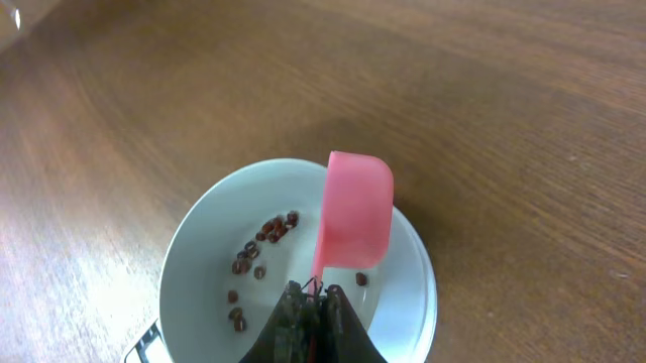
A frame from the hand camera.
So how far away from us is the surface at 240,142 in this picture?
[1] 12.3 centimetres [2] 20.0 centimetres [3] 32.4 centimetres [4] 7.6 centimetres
3
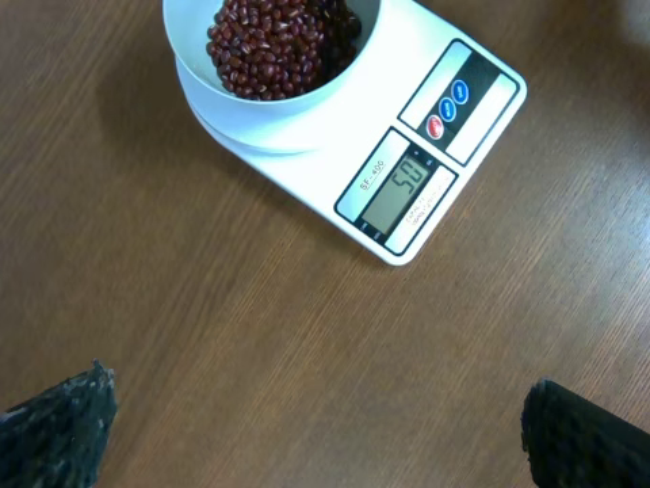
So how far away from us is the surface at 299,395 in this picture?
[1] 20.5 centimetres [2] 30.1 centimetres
2
